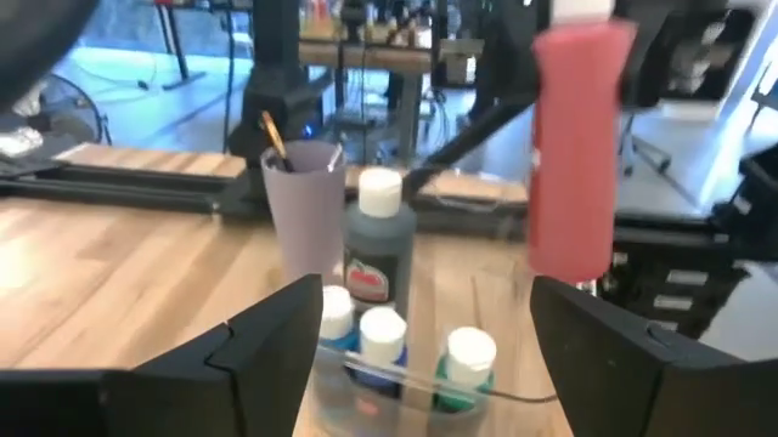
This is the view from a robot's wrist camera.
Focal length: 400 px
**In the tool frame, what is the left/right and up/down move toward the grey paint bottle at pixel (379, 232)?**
Left by 0.7 in, down by 1.3 in.

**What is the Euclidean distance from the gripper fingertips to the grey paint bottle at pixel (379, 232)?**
5.2 in.

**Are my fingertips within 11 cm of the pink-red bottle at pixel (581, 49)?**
No.

